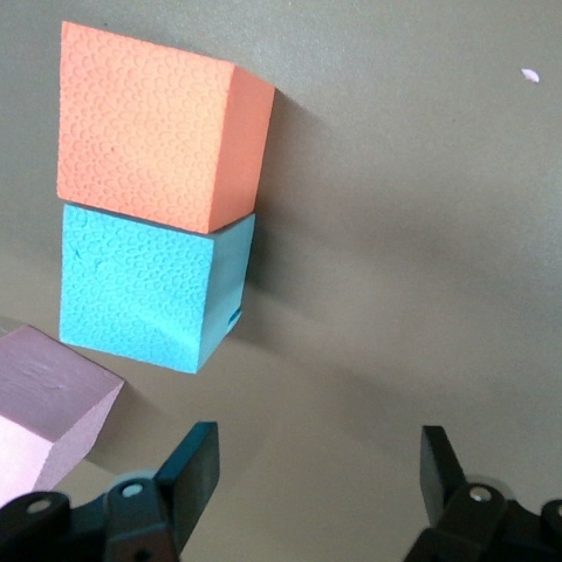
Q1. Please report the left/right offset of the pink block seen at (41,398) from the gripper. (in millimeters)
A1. Taken left-right from the claw, the pink block seen at (41,398) is located 142mm left.

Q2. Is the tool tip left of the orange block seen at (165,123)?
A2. no

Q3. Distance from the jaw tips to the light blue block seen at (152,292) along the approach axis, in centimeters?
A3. In the gripper's forward direction, the gap from the tips to the light blue block seen at (152,292) measures 1.8cm.

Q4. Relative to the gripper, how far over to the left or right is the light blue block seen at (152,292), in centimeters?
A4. Relative to the jaws, the side-to-side position of the light blue block seen at (152,292) is 6.6cm left.

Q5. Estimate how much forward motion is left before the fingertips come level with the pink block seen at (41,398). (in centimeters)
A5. Along the gripper's pointing direction, the pink block seen at (41,398) lies ahead of the fingertips by 5.9cm.

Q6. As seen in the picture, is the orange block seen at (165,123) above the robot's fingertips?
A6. Yes.

